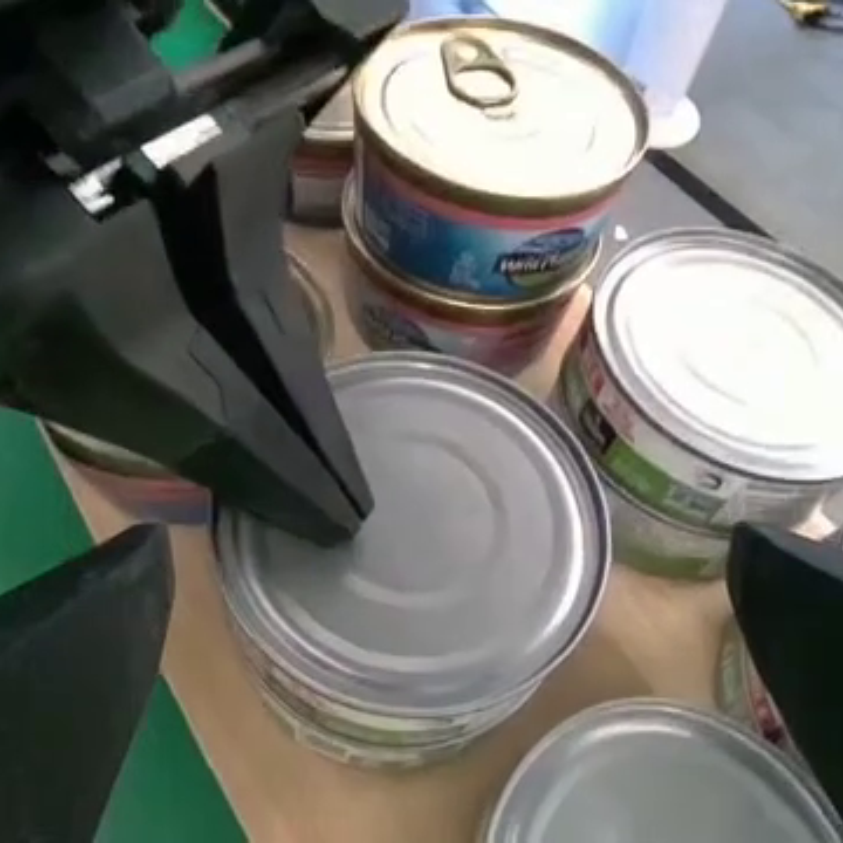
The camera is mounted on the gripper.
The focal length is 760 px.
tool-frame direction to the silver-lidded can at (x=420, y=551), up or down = down
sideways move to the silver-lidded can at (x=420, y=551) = 0.3 cm left
